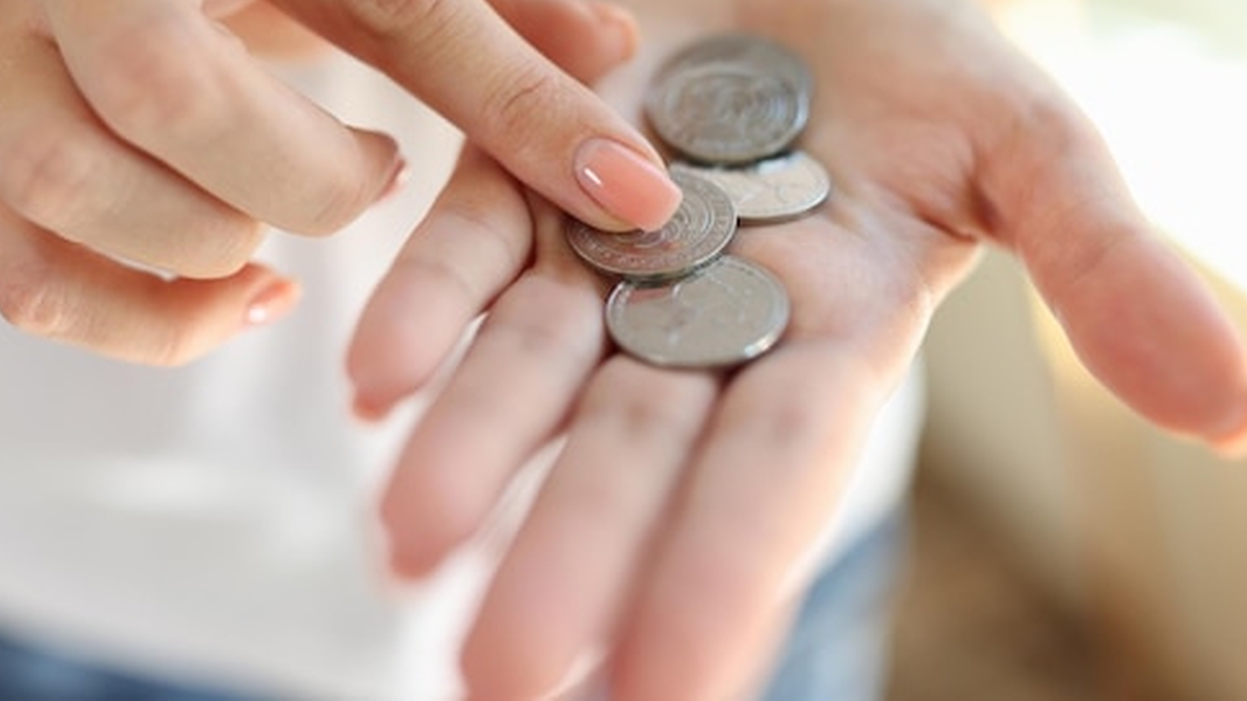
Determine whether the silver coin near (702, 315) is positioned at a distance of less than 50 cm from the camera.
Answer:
Yes
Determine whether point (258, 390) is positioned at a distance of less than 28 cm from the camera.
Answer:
No
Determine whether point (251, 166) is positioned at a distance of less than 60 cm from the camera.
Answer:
Yes
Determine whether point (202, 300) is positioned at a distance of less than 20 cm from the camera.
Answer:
No
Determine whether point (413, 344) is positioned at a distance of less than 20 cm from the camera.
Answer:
No
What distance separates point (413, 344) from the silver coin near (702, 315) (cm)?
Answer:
Close to 4.6 cm.
